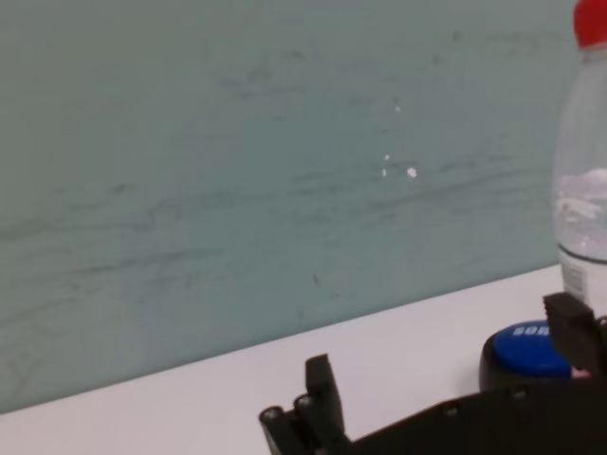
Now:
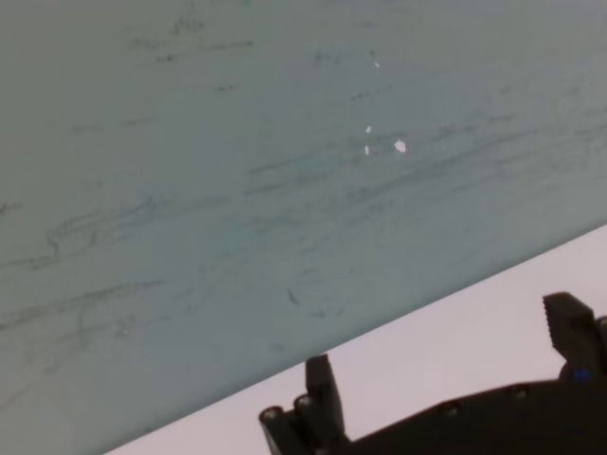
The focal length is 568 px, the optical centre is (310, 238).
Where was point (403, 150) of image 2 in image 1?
[414, 175]
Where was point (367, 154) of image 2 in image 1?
[384, 176]
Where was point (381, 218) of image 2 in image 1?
[392, 226]
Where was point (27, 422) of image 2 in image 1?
[117, 338]
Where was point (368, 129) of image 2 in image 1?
[387, 157]
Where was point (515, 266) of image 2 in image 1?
[504, 279]
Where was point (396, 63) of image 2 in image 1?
[413, 109]
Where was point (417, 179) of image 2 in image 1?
[424, 199]
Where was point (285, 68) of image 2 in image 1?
[326, 107]
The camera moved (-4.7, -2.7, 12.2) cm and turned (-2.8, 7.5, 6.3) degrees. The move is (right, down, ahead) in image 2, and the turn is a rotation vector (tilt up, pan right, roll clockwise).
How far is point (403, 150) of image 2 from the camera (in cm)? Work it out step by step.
Same point in image 1: (414, 175)
Lens distortion: small
Corrected for the turn = (414, 175) rotated by (2.8, -7.5, -6.3) degrees = (330, 141)
Parallax in x = 330 − 403 = -73 px
Pixels from centre = 330 − 310 = 20 px
Depth = (focal length × move right − pixels from centre × move ahead) ÷ parallax = (568 × (-4.7) − 20 × 12.2) ÷ (-73) = (-2669.6 − 244) ÷ (-73) = -2913.6 ÷ (-73) = 39.9 cm
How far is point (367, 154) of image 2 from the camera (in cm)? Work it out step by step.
Same point in image 1: (384, 176)
Lens distortion: small
Corrected for the turn = (384, 176) rotated by (2.8, -7.5, -6.3) degrees = (301, 145)
Parallax in x = 301 − 367 = -66 px
Pixels from centre = 301 − 310 = -9 px
Depth = (focal length × move right − pixels from centre × move ahead) ÷ parallax = (568 × (-4.7) − (-9) × 12.2) ÷ (-66) = (-2669.6 − (-109.8)) ÷ (-66) = -2559.8 ÷ (-66) = 38.8 cm
